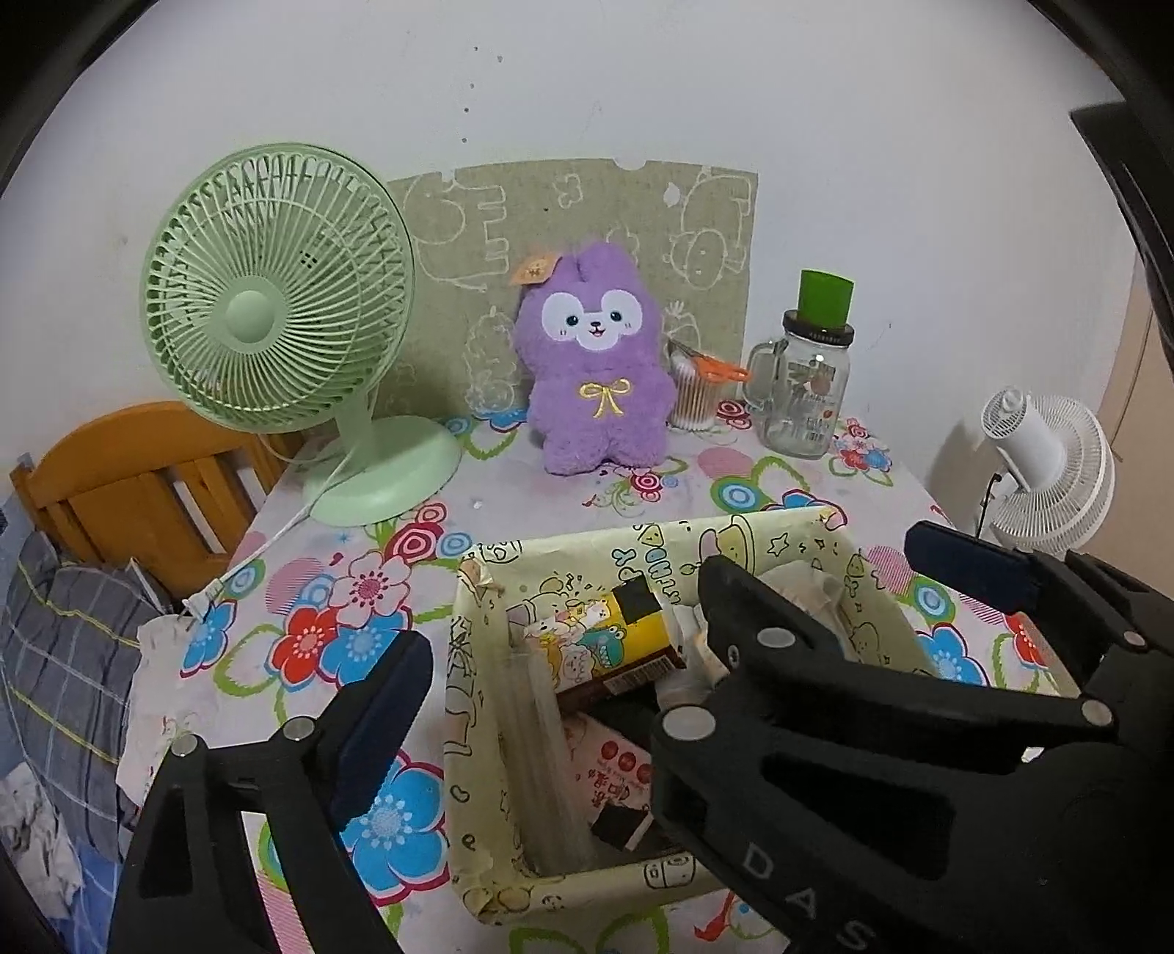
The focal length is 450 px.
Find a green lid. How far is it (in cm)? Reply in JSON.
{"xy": [825, 296], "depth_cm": 33.8}
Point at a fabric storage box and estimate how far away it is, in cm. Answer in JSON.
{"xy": [511, 584], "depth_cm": 21.5}
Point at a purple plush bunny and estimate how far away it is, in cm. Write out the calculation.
Position in the image: (588, 326)
Edge pixels: (531, 372), (659, 347)
Size in the image = sqrt((659 - 531)**2 + (372 - 347)**2) = 130 px
Physical size ~ 11.9 cm
Depth = focal length * physical size / size in the image = 450 * 11.9 / 130 = 41.2 cm
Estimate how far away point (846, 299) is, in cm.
33.7
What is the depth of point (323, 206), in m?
0.187
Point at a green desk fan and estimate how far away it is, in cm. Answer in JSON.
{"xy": [279, 273], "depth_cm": 19.6}
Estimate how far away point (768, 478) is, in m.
0.407
